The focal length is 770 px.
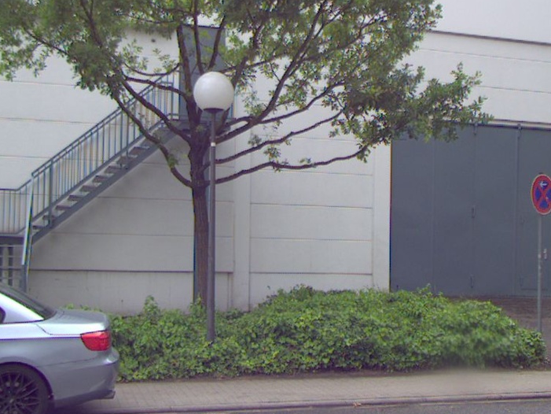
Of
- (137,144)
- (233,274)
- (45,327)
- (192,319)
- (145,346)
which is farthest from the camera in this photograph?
(233,274)

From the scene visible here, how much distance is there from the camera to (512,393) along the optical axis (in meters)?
9.15

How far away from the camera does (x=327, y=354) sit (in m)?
10.6

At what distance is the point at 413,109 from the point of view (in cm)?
1330

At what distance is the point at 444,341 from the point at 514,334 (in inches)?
54.9

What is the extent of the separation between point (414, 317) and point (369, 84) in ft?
11.2

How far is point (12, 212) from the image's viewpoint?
1600 cm

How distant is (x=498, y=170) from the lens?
64.1ft

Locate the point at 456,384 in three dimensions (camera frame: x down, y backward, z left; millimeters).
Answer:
(2102, -9456, -2225)

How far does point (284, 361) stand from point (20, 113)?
8.84m

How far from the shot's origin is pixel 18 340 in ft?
22.8

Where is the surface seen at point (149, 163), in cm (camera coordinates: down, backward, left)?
(-90, -1688, 274)

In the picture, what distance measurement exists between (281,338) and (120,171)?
24.0 ft

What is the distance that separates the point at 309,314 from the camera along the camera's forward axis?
36.2 ft

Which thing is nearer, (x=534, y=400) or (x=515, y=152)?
(x=534, y=400)

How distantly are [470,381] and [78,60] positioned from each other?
6656 millimetres

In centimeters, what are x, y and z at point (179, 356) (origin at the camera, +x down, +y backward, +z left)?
(189, -1011, 127)

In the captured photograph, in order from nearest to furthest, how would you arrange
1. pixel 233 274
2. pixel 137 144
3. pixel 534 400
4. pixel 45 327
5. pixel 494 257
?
pixel 45 327 < pixel 534 400 < pixel 137 144 < pixel 233 274 < pixel 494 257

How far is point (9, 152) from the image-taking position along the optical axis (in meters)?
16.0

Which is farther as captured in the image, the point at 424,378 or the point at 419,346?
the point at 419,346

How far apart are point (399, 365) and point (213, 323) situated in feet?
8.85

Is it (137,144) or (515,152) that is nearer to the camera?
(137,144)

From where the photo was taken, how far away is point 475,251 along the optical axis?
63.3 feet
